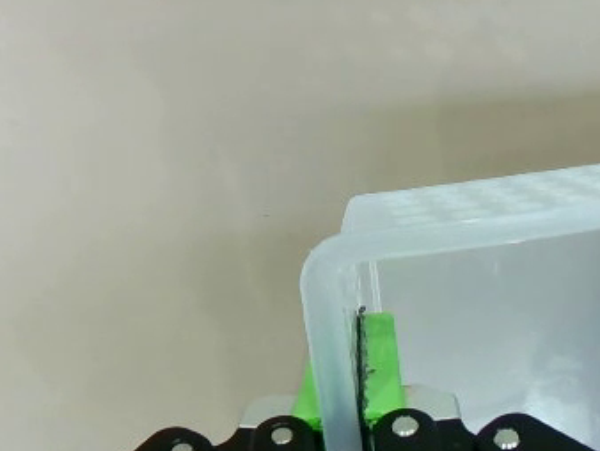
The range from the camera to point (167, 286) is 22.8 cm.
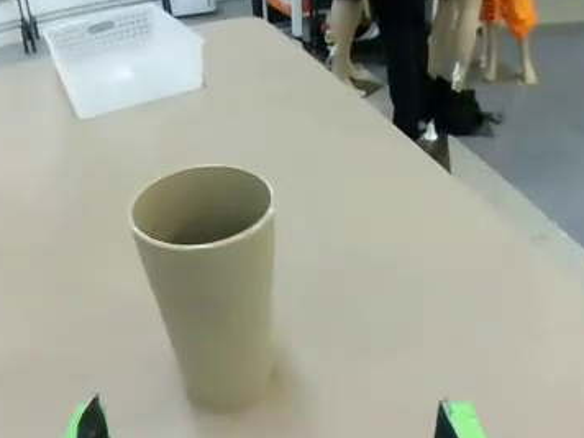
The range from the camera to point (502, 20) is 282.0 cm.
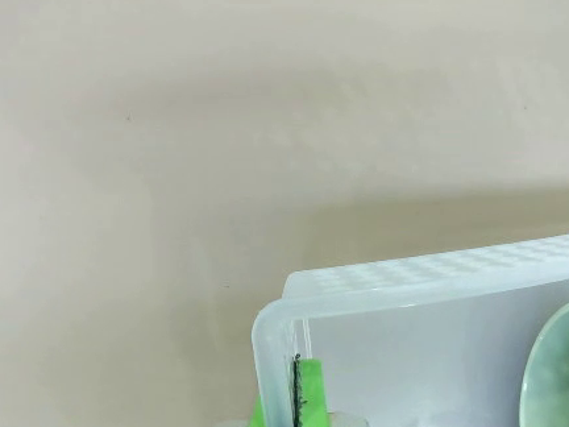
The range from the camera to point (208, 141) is 20.5 cm.
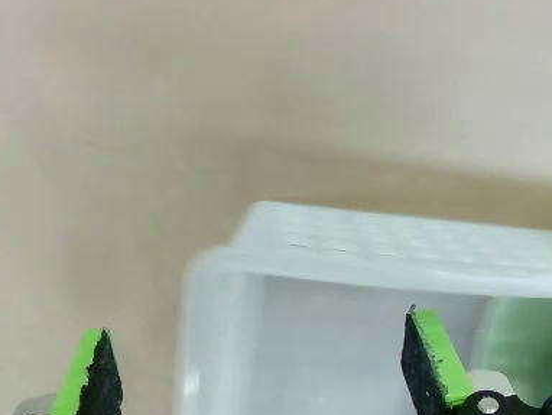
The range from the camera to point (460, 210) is 17.9 cm.
